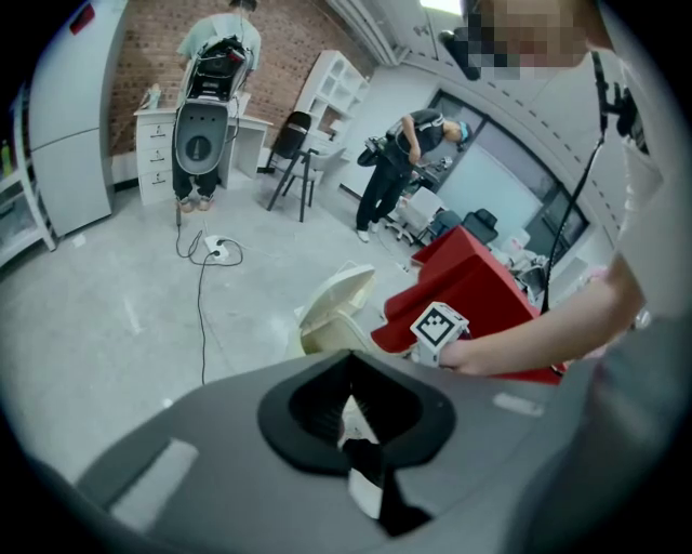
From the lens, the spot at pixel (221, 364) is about 2 ft away.
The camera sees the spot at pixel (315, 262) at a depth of 4 ft.
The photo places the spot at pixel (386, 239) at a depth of 7 ft.
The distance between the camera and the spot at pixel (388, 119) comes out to 7 ft.
